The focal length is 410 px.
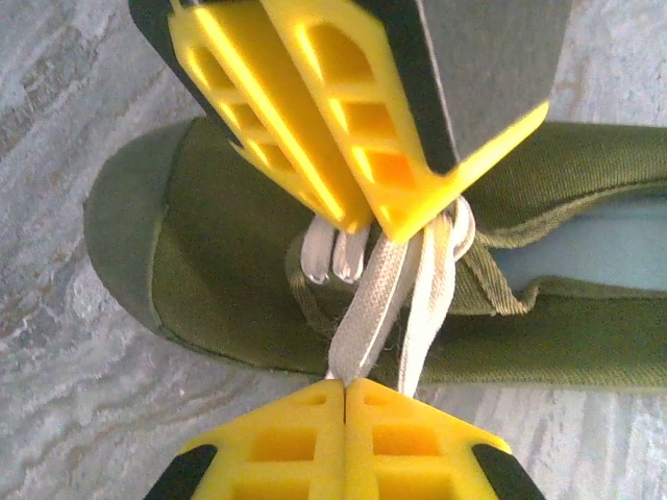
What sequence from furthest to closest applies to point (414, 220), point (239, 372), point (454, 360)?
point (239, 372) > point (454, 360) > point (414, 220)

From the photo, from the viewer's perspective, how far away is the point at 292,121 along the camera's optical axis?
0.281ft

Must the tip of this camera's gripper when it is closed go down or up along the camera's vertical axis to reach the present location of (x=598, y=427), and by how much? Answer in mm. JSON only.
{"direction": "down", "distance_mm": 24}

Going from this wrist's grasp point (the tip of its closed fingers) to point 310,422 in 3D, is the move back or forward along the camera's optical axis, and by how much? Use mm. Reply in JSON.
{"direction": "back", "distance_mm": 22}

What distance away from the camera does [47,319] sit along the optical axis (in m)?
0.187

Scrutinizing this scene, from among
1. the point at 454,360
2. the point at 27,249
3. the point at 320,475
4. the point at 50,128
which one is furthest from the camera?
the point at 50,128

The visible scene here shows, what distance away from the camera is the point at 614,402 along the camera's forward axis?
5.38 inches

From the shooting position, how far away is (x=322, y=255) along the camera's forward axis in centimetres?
12.1

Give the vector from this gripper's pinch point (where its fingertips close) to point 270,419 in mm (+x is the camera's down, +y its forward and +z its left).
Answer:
(-5, -21, 13)

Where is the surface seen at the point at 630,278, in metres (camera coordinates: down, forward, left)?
(0.008, 0.120, -0.087)

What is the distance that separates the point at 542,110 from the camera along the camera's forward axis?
0.077 m

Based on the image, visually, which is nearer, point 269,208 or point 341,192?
point 341,192

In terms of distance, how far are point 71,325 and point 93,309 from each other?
0.012m

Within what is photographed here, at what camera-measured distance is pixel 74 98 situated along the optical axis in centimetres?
23.4

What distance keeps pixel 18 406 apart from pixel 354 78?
0.665 ft

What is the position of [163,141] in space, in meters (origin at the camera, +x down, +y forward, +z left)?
(-0.043, 0.160, 0.069)

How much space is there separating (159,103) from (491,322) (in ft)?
0.660

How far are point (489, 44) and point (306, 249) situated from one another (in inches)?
3.07

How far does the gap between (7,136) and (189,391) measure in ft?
0.628

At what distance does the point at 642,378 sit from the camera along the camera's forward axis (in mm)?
106

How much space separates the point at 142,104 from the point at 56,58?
80mm

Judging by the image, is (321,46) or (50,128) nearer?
(321,46)

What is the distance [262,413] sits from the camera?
74 mm

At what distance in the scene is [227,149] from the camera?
15.1 centimetres

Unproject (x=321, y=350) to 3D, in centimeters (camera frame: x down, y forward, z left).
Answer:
(3.2, 13.0, 0.5)

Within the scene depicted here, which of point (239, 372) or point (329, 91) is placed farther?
point (239, 372)

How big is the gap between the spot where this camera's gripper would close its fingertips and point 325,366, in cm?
3.3
